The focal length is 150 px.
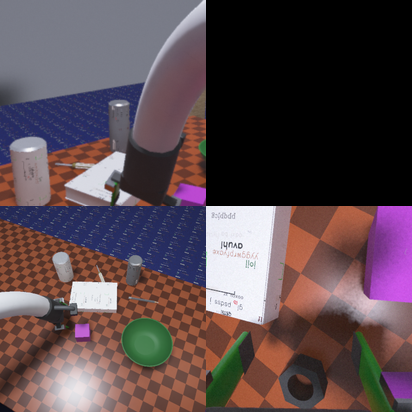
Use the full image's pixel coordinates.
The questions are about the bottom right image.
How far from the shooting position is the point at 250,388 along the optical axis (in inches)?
7.18

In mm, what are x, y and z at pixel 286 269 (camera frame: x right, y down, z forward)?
(-23, -40, 143)

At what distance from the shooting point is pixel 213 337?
0.187 m

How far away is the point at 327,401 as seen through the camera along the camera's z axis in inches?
6.13

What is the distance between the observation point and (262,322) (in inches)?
5.08

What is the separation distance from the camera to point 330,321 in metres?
0.140

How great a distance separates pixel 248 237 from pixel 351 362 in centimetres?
14.4

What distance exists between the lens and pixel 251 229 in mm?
116

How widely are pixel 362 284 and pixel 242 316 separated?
0.110 m

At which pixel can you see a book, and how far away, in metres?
(227, 227), 0.122 metres

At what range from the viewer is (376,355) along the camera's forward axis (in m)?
0.134

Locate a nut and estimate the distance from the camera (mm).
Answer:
[300, 390], 152 mm

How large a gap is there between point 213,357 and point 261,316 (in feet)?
0.380

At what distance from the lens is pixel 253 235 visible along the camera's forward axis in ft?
0.381

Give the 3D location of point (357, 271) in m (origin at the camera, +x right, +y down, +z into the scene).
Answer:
(0.042, -0.034, 0.125)
